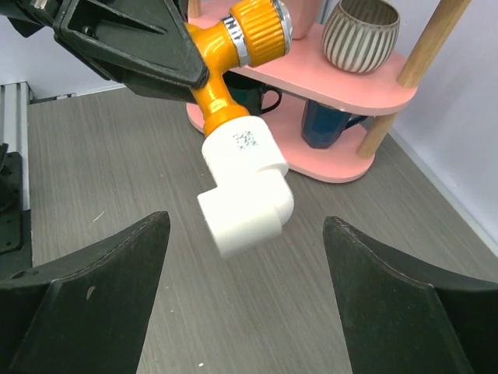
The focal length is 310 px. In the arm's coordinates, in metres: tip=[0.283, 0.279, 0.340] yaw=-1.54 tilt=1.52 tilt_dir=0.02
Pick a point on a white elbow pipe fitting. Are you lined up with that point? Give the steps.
White elbow pipe fitting: pixel (246, 210)
Where the gripper would land if lowered straight down: (244, 223)
Error right in the image ≈ 0.000 m
Error up in the image ≈ -0.001 m
Image right, in the arm's axes = (cos(yaw), sin(yaw)) = (cos(-1.54), sin(-1.54)) = (0.031, -1.000)
Image up, in the arm's axes = (-sin(yaw), cos(yaw)) = (1.000, 0.031)
Move = error right × image right + error up × image up = 0.000 × (0.031, -1.000) + (-0.001) × (1.000, 0.031) = (-0.001, 0.000) m
New position = tip + move = (0.283, 0.279) + (-0.001, 0.000) = (0.282, 0.279) m
Distance to move = √((-0.001)² + 0.000²) = 0.001 m
Lined up (within 0.02 m)? 0.001 < 0.02, so yes
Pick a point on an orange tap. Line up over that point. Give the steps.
Orange tap: pixel (253, 37)
Where the gripper would land if lowered straight down: (244, 223)
Error right in the image ≈ 0.000 m
Error up in the image ≈ 0.092 m
Image right, in the arm's axes = (cos(yaw), sin(yaw)) = (cos(-1.54), sin(-1.54)) = (0.031, -1.000)
Image up, in the arm's axes = (-sin(yaw), cos(yaw)) = (1.000, 0.031)
Move = error right × image right + error up × image up = 0.000 × (0.031, -1.000) + 0.092 × (1.000, 0.031) = (0.092, 0.003) m
New position = tip + move = (0.283, 0.279) + (0.092, 0.003) = (0.375, 0.282) m
Distance to move = √(0.092² + 0.003²) = 0.092 m
Lined up before moving (within 0.02 m)? 0.092 ≥ 0.02, so no
